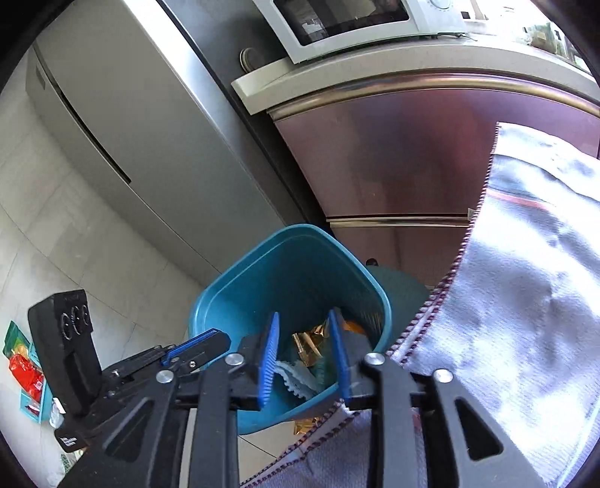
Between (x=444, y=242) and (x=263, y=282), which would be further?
(x=444, y=242)

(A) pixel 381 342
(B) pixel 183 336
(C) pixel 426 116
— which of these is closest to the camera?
(A) pixel 381 342

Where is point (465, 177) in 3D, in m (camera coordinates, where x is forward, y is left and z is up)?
(0.345, -0.321, 0.162)

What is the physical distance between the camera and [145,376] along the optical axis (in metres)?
0.149

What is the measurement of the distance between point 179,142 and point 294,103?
0.831ft

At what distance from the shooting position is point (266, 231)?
0.589 metres

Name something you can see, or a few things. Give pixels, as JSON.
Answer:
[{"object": "cloth-covered counter", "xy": [525, 285]}]

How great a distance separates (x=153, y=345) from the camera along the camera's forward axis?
1070mm

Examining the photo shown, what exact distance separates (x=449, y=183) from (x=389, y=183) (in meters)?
0.130

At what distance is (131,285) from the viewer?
0.980m

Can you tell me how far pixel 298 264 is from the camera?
30.2 centimetres

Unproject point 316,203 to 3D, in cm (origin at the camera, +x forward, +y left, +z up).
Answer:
(62.3, -4.1, 15.7)

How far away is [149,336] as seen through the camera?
1.054m

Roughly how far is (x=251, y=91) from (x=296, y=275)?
1.227ft

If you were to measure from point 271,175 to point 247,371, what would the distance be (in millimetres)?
472

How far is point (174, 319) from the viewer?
120.6cm

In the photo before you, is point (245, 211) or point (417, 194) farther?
point (245, 211)

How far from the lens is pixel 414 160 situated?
0.372 meters
